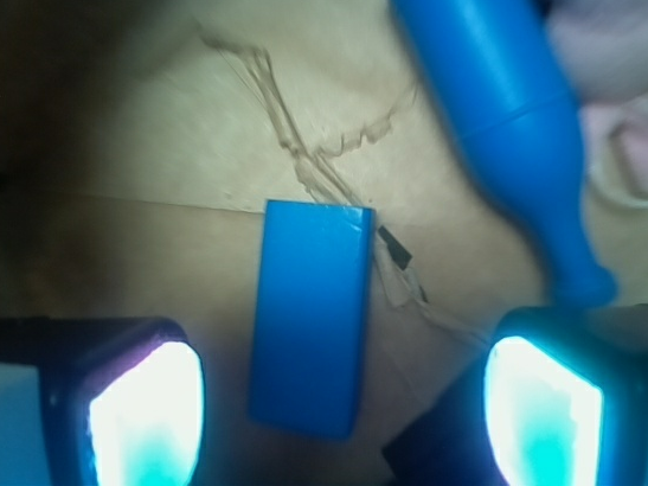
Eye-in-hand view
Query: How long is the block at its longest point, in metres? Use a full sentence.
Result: The object referred to as the block is roughly 0.066 meters long.
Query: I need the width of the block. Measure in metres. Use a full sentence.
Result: The span of the block from edge to edge is 0.031 meters.
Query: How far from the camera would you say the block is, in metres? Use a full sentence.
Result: The camera sees the block at a depth of 0.111 meters.
